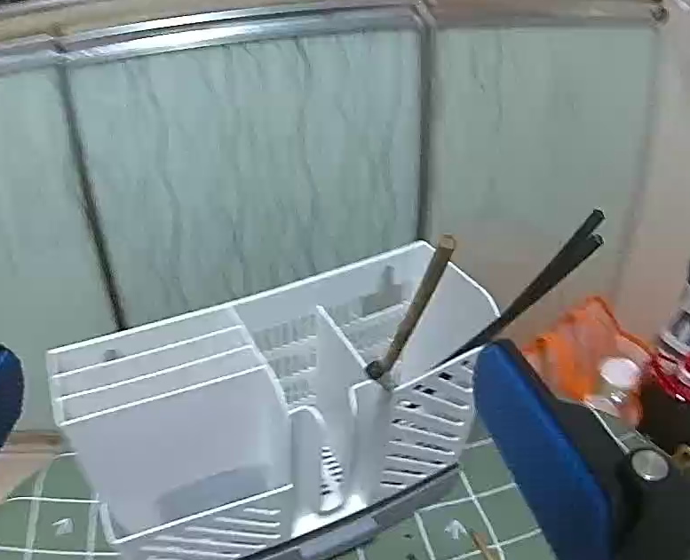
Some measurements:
Question: Is there a white utensil holder in this image?
Answer: yes

Question: Pixel (472, 311) — depth, in centimetres? Digits only.
Answer: 32.5

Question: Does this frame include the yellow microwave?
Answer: no

Question: Can you estimate how far pixel (559, 372) is from pixel (326, 317), in centimetres? Digits only.
Answer: 56.6

